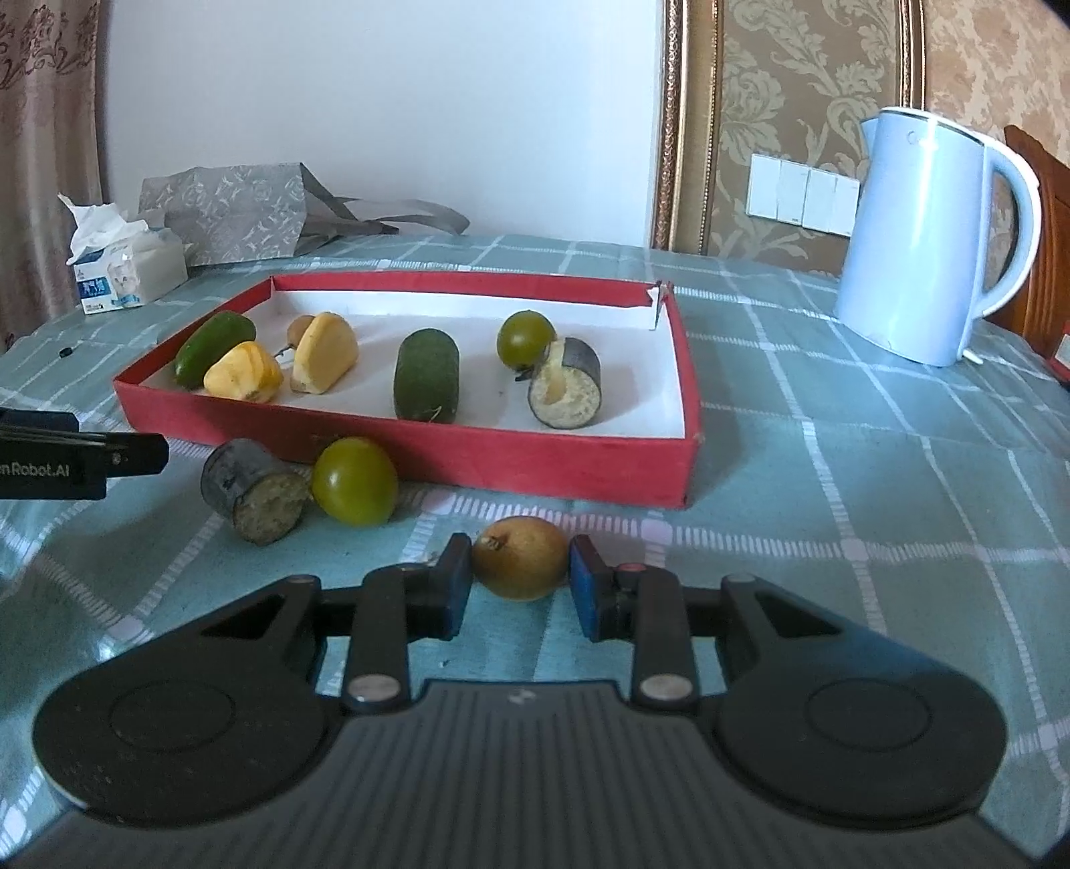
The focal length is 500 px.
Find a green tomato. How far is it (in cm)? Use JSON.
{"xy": [527, 338], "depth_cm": 27.7}
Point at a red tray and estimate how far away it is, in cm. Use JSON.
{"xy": [415, 452], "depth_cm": 19.9}
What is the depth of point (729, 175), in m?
0.58
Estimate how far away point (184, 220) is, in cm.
50.3
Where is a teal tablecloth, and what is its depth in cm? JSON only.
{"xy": [870, 468], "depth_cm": 22.2}
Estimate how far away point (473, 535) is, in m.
0.19
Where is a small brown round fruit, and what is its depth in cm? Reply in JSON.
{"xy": [520, 559], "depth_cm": 13.3}
